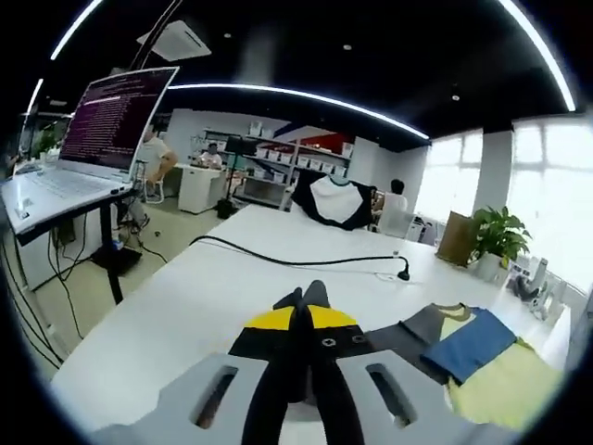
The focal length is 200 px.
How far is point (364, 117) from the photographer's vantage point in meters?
4.042

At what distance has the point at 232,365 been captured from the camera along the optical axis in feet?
0.159

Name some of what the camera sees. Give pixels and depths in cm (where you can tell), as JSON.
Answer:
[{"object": "garment", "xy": [485, 369]}, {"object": "white table", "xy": [233, 278], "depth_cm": 30.3}, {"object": "laptop", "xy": [93, 139]}, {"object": "black cable", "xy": [296, 263]}, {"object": "blue panel", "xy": [468, 343]}, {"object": "black-and-white shirt", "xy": [334, 199], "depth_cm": 108.4}]

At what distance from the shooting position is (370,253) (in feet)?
2.112

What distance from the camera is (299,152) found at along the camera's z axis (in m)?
4.890

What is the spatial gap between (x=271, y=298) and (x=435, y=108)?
3.558m

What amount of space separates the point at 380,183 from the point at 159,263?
5.256 meters

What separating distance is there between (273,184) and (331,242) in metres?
4.361

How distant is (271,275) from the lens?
351mm

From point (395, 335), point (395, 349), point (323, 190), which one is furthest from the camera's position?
point (323, 190)

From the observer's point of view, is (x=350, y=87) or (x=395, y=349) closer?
(x=395, y=349)

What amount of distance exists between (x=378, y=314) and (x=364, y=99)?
3.714 meters

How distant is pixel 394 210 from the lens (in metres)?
2.541

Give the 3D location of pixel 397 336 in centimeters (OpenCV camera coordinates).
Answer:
(14.4, 17.8, 23.6)

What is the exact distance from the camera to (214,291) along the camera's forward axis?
253 mm

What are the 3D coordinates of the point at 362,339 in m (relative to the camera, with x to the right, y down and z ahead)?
(0.023, 0.047, 0.063)

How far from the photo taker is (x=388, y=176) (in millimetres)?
5074
